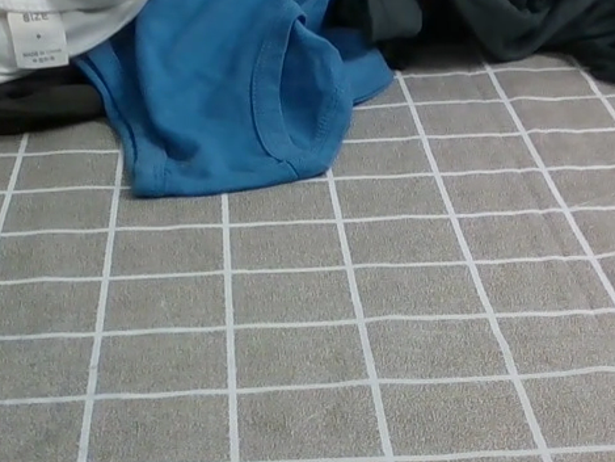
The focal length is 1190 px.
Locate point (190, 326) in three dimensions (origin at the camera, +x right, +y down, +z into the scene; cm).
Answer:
(-4.2, 3.5, 43.0)

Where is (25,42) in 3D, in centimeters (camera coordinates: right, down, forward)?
(-13.1, -8.7, 55.6)

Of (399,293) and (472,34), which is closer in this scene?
(399,293)

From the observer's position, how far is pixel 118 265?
0.468m

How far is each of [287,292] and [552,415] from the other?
0.115 meters

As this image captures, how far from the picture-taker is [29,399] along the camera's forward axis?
15.28 inches

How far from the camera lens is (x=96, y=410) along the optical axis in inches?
15.14

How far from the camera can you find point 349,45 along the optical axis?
626mm

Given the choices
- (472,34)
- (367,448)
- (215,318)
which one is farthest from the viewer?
(472,34)

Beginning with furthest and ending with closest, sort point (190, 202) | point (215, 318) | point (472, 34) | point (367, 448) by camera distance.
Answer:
point (472, 34) > point (190, 202) > point (215, 318) > point (367, 448)

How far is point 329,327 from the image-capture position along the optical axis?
0.430m

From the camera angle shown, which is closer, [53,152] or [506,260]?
[506,260]

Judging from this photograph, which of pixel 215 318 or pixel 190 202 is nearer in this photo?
pixel 215 318

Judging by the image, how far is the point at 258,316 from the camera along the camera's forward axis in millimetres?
435

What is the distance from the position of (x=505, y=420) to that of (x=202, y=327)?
0.116 metres

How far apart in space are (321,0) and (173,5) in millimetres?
85

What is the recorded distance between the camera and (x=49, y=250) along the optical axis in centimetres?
47.9

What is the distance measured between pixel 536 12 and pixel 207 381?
1.137ft

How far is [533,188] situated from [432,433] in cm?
18.0

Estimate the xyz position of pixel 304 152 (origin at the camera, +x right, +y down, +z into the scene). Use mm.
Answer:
(-1, -35, 544)

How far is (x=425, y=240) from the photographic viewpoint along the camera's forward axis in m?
0.485

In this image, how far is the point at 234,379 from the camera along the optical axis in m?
0.400

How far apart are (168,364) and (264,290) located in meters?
0.057
